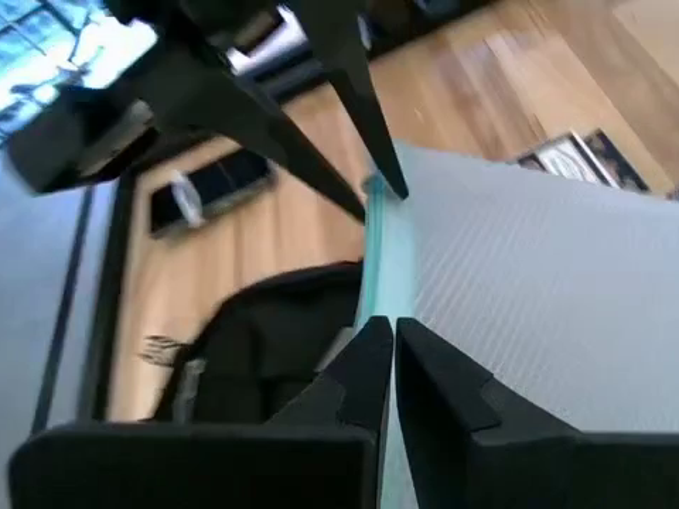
Measured from the camera, the farther of pixel (331,176) and pixel (190,200) is pixel (190,200).
From where the picture was taken, pixel (111,300) is about 49.1 cm away.
Looking at the backpack seen at (263,325) and pixel (178,358), the camera sits closer to the backpack seen at (263,325).
Comparing pixel (268,308) and pixel (532,140), the smaller distance from the camera belongs to pixel (268,308).
The range from the camera to pixel (304,112) is 52.3 cm.
